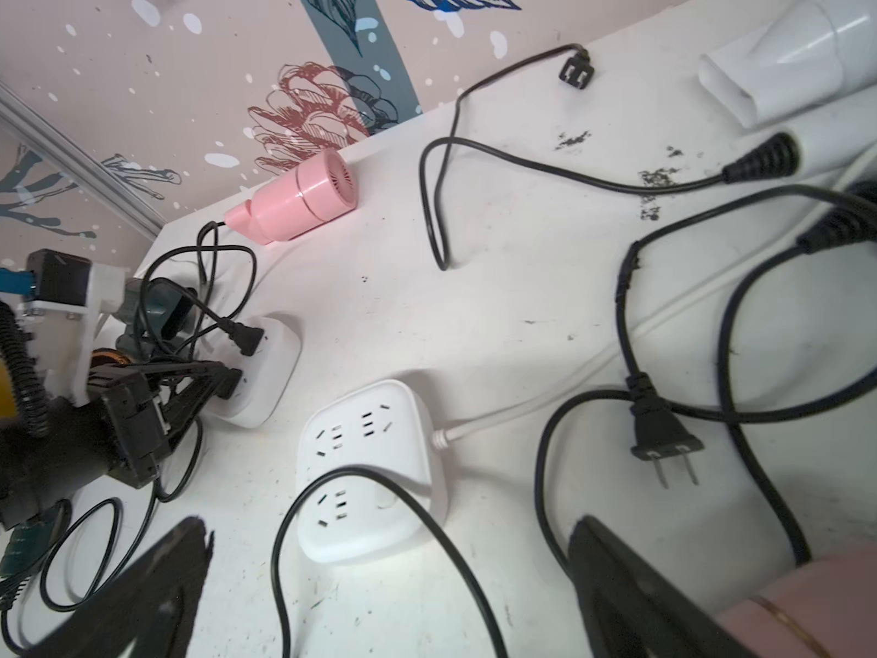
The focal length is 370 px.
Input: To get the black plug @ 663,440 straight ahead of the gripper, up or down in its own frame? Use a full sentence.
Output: To aim directly at the black plug @ 663,440, the end effector must shift, in its own frame, down.
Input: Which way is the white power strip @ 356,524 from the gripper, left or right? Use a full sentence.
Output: Relative to my fingers, the white power strip @ 356,524 is on my left.
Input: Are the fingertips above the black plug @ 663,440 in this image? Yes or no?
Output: No.
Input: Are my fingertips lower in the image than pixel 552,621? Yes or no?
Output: No.
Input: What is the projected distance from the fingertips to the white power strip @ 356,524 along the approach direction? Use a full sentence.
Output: Along the tool axis, the white power strip @ 356,524 sits beyond the tool tip by 3.3 inches.
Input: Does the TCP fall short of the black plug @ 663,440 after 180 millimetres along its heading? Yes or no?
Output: No
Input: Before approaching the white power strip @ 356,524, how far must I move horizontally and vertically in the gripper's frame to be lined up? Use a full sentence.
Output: The alignment correction needed for the white power strip @ 356,524 in gripper coordinates is 0.8 inches left and 4.3 inches down.
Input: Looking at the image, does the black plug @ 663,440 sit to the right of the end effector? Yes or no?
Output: Yes
